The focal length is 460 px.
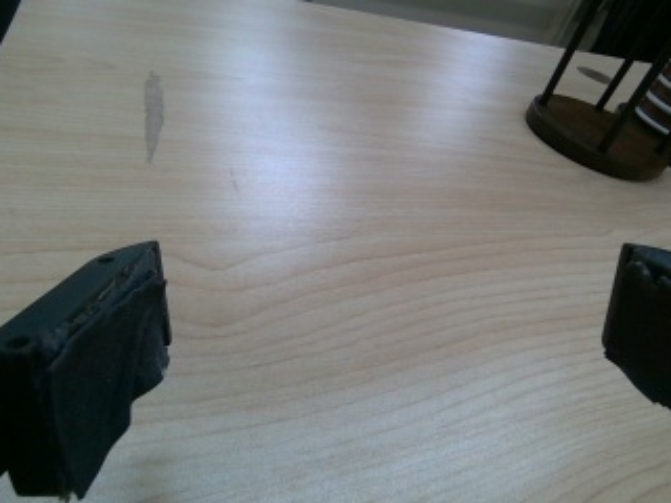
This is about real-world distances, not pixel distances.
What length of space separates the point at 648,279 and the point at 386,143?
0.204 meters

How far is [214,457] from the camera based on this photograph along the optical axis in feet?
0.387

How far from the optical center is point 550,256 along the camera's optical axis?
0.730 ft

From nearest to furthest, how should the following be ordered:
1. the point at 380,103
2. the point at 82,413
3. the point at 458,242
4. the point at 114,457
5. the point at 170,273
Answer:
1. the point at 82,413
2. the point at 114,457
3. the point at 170,273
4. the point at 458,242
5. the point at 380,103

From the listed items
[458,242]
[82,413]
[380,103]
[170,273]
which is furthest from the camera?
[380,103]

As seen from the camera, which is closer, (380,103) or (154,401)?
(154,401)

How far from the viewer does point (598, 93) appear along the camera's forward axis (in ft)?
1.524

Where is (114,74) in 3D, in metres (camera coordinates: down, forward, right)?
(-0.099, 0.253, -0.123)

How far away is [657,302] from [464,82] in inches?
13.62

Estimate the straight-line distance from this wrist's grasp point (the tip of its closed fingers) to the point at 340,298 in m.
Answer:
0.057

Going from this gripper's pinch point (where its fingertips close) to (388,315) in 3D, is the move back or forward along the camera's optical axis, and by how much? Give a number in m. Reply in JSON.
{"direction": "forward", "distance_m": 0.055}

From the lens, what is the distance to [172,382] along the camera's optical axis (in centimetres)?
13.0

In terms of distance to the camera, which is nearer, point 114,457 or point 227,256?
point 114,457

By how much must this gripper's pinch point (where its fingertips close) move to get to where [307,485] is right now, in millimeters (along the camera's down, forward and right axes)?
(53, 5, -18)

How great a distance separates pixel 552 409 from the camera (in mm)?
154

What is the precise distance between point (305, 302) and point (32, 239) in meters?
0.096

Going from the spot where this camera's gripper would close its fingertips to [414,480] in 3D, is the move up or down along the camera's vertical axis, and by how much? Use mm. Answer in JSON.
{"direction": "down", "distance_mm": 56}

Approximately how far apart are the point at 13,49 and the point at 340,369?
9.93 inches

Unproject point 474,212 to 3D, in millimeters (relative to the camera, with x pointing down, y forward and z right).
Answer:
(-20, 235, 72)

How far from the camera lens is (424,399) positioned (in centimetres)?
14.6

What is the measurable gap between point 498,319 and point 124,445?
137mm

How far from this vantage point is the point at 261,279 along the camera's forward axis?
16.7 cm

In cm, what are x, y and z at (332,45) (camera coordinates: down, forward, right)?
(-17.0, 37.3, -0.2)

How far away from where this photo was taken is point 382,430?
0.134 m

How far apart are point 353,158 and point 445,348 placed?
123 mm

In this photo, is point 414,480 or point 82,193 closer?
point 414,480

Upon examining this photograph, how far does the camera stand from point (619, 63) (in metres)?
0.603
